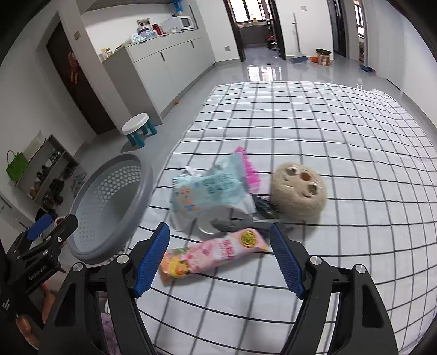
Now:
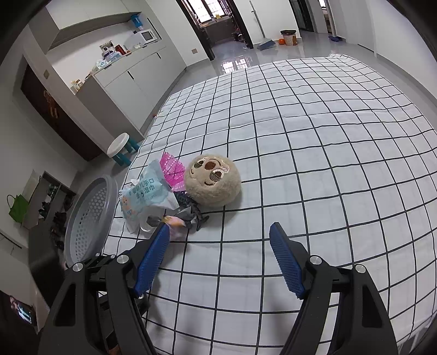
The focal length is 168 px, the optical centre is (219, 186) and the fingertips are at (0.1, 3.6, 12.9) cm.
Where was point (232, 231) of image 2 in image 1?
[313, 246]
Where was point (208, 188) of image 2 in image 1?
[307, 200]
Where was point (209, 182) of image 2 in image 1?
[307, 194]
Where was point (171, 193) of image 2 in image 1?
[247, 195]
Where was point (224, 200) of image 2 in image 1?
[313, 214]
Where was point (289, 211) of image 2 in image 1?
[358, 233]
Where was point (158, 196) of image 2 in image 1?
[235, 196]
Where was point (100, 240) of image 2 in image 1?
[127, 230]
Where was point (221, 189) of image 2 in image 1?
[318, 203]
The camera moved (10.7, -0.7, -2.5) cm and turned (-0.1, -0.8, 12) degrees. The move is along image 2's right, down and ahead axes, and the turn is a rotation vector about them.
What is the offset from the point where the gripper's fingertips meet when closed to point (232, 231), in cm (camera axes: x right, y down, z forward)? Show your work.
Match in image 1: (313, 246)
Lens distortion: too large to triangulate
Depth ≈ 18.6 cm
Right of the camera ≈ 1.5 cm
Down from the camera ≈ 5.2 cm
Offset = (right, down, depth) − fingertips = (1.5, 5.2, 18.6) − (0.1, 3.6, 12.9) = (1.4, 1.6, 5.7) cm
If I closed now, would that point be between the fingertips? no
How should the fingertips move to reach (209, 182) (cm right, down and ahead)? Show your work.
Match in image 1: (307, 194)
Lens distortion: too large to triangulate
Depth ≈ 18.6 cm
Right of the camera = (x − centre x) × depth / focal length = (209 − 219) × 18.6 / 168 = -1.1 cm
Down from the camera = (y − centre y) × depth / focal length = (182 − 186) × 18.6 / 168 = -0.4 cm
Offset = (right, down, depth) − fingertips = (-1.1, -0.4, 18.6) − (0.1, 3.6, 12.9) = (-1.2, -4.0, 5.7) cm
If I closed now, would that point be between the fingertips? no
